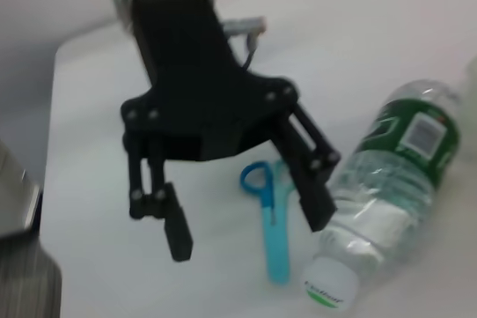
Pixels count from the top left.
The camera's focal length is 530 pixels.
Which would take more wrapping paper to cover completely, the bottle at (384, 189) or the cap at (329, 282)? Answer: the bottle
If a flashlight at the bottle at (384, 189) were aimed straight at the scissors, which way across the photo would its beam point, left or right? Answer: left
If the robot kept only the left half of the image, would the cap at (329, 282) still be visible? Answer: no
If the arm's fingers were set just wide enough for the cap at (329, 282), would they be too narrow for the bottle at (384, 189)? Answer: yes
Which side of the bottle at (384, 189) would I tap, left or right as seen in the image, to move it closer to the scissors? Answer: right
